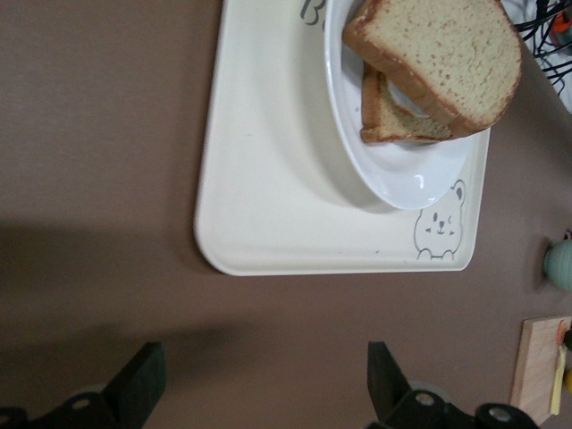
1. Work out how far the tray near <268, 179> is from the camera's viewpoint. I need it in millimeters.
237 millimeters
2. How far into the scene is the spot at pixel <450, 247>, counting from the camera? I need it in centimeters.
41.9 centimeters
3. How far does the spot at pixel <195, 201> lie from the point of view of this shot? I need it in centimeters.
20.6 centimeters
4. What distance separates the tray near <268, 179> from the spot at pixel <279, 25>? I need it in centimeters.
10.3 centimeters
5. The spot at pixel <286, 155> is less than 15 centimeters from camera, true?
no
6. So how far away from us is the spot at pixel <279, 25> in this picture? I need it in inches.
9.1 inches
